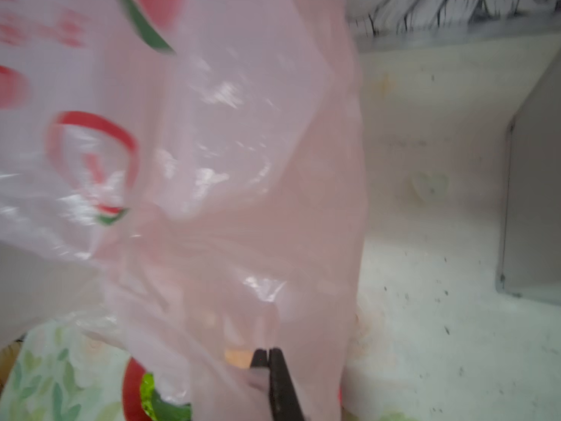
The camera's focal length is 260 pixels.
Tell me if the point at x=462, y=217 is beyond 46 centimeters from the camera.
Answer: No
Tell me if the point at x=496, y=152 is beyond 58 centimeters from the camera.
Answer: No
Tell me if the point at x=461, y=403 is beyond 40 centimeters from the camera.
Answer: No
